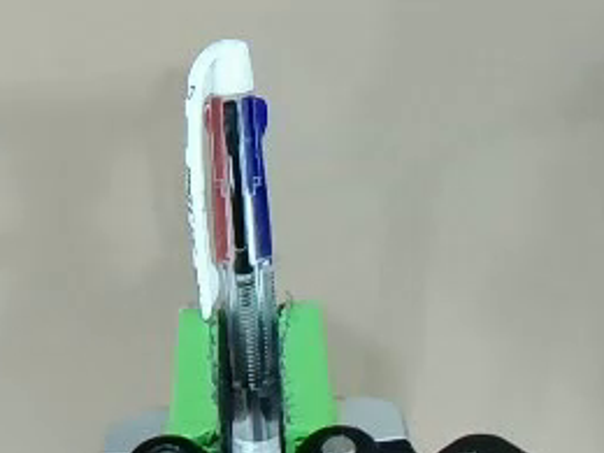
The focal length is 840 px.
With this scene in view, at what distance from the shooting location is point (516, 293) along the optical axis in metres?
0.22

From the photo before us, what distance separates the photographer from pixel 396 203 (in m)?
0.22

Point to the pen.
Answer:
[233, 240]

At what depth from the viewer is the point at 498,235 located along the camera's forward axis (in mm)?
222

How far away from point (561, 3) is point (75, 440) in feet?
0.58

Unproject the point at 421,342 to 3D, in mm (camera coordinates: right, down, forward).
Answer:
(32, 31, 224)

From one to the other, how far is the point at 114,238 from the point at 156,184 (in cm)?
1.8

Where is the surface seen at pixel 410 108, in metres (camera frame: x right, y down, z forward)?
(0.028, -0.030, 0.216)

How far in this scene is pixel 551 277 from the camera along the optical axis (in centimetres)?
22.5

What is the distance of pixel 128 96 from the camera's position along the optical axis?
0.689 feet

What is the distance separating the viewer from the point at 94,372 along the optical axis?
218 mm

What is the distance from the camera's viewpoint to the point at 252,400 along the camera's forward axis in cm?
14.0

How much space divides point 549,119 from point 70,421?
0.15 meters

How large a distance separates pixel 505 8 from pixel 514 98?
0.02m

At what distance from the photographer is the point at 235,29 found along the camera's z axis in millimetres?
210
